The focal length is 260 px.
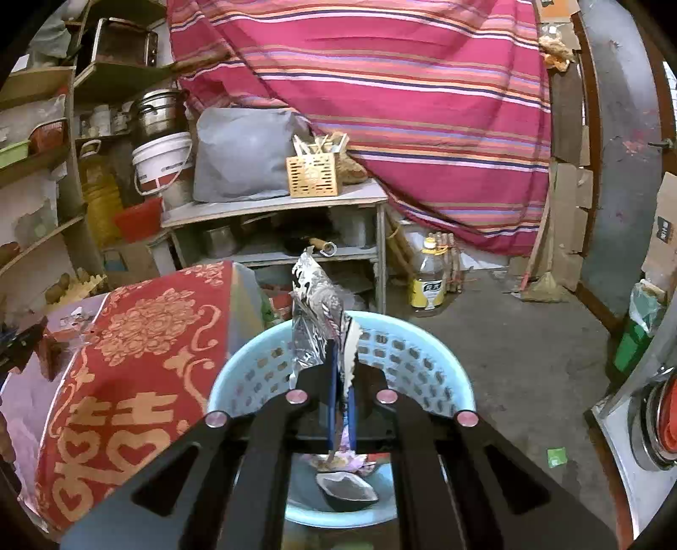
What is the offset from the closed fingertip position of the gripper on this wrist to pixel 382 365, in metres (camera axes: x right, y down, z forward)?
(0.057, 0.082, 0.206)

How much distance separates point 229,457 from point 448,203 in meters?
1.203

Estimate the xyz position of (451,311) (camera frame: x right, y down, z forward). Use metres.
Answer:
(0.505, 0.151, 1.097)

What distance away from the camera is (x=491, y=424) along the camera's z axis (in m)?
0.605

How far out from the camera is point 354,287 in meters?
1.040

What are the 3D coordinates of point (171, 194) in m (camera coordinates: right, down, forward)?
(-0.709, -0.351, 0.891)

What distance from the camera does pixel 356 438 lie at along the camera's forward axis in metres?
0.066

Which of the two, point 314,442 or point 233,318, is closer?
point 314,442

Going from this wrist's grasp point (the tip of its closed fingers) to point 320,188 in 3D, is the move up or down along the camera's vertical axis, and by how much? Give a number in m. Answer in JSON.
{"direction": "up", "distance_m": 0.301}

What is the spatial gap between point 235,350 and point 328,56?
1.104 meters

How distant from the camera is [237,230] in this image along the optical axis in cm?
94.3

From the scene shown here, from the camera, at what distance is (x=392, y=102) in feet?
2.843

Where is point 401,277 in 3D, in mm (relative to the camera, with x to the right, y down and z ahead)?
(283, -1, 1176)

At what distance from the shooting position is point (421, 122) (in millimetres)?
897

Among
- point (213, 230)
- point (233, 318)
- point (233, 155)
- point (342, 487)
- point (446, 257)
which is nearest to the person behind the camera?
point (342, 487)

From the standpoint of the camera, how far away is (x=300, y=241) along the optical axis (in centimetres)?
82.8

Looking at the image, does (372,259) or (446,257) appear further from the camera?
(446,257)

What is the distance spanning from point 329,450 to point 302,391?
23mm

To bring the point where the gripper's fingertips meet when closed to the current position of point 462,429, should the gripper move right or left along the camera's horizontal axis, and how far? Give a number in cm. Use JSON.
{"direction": "right", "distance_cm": 3.5}

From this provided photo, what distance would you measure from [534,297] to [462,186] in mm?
676

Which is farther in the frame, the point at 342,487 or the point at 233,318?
the point at 233,318

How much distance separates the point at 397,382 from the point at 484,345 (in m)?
0.761

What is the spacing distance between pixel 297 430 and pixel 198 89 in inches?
54.86

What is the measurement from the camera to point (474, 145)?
3.047ft

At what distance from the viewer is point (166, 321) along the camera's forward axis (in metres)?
0.360

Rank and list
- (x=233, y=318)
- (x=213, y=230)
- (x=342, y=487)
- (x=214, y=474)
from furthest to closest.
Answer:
1. (x=213, y=230)
2. (x=233, y=318)
3. (x=342, y=487)
4. (x=214, y=474)

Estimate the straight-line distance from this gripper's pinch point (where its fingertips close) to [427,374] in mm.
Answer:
196
